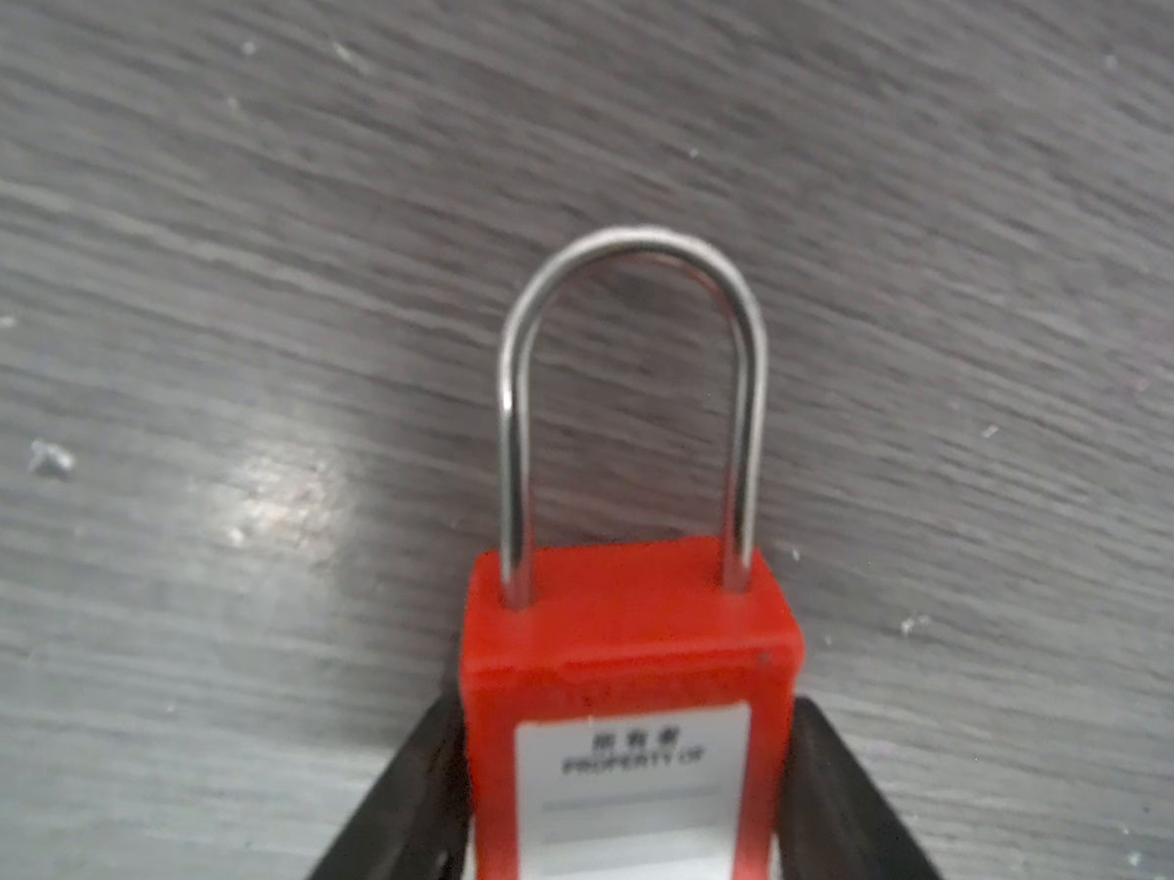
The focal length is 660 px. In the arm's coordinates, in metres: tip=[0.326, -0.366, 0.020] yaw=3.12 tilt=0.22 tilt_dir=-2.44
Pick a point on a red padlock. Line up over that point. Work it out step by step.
Red padlock: at (634, 650)
Going straight down, the gripper lands at: (610, 746)
Gap right in the image ≈ 0.000 m
Gap up in the image ≈ 0.026 m
Image right, in the arm's axes = (cos(yaw), sin(yaw)) = (cos(3.12), sin(3.12)) = (-1.000, 0.022)
Image up, in the arm's axes = (-sin(yaw), cos(yaw)) = (-0.022, -1.000)
Move = gap right * image right + gap up * image up = 0.000 * (-1.000, 0.022) + 0.026 * (-0.022, -1.000) = (-0.001, -0.026) m
Goal = tip + move = (0.326, -0.366) + (-0.001, -0.026) = (0.325, -0.392) m
Distance to move = sqrt((-0.001)^2 + (-0.026)^2) = 0.026 m
Already lined up (within 0.02 m)? 0.026 >= 0.02, so no
